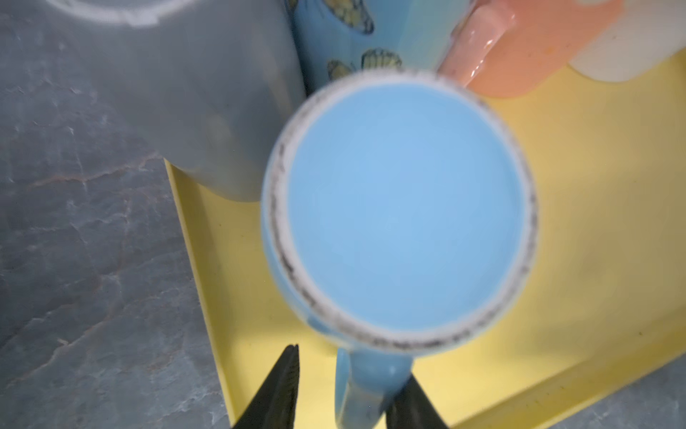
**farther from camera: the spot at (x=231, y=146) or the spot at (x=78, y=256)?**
the spot at (x=78, y=256)

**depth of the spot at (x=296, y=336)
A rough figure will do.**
about 14 centimetres

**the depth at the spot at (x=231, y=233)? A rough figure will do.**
about 15 centimetres

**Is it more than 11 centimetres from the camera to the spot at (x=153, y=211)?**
yes

